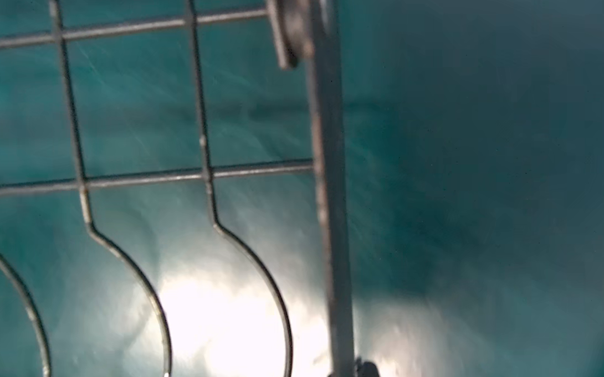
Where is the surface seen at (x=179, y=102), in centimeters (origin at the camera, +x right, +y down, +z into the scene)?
(-3.5, -2.4, 11.3)

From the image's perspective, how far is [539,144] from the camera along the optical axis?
0.325 feet

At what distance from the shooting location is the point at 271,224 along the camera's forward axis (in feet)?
0.385

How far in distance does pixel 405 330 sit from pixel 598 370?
5.9 cm

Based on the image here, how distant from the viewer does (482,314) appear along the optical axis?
0.111m

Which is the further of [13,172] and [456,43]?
[13,172]

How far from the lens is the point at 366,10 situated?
0.101 m

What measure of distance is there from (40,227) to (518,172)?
0.149 metres

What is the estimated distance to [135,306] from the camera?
129 millimetres

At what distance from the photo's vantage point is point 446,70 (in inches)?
3.93

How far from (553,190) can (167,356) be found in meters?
0.130

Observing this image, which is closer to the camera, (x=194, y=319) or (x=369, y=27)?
(x=369, y=27)

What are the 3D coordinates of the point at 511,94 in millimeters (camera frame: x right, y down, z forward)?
(59, -25, 98)

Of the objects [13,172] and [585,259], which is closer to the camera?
[585,259]

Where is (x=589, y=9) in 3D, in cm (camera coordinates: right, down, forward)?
(7.7, -4.5, 9.1)

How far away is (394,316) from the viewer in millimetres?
116

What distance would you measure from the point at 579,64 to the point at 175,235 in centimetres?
12.8

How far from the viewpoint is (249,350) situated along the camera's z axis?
12.6 cm

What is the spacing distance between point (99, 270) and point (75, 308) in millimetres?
16

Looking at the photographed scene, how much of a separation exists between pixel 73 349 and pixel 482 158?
0.145m

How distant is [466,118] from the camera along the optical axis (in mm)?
101
